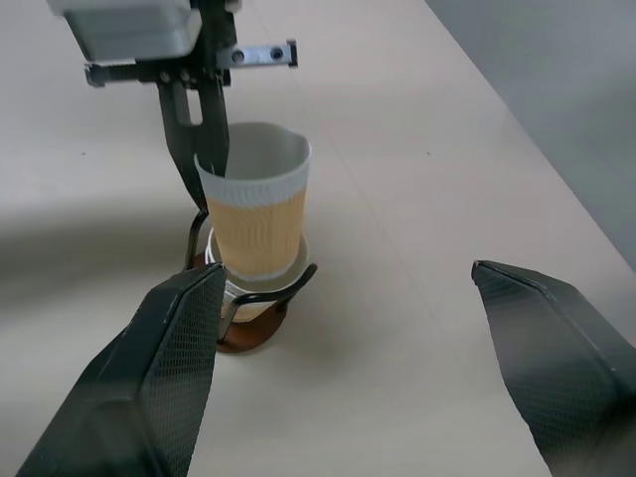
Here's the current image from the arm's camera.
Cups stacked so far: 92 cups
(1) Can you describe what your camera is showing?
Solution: Another gripper's jaw reaches into a paper cup that sits in a second cup in a brown holder on a pale surface, with your own gripper's fingers in the foreground.
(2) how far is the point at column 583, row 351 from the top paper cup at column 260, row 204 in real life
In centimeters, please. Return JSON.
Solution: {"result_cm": 18.1}
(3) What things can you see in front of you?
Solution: Paper cups, a brown holder, a robot gripper and a pale surface
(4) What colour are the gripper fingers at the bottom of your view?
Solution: Black
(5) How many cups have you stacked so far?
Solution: 92 cups
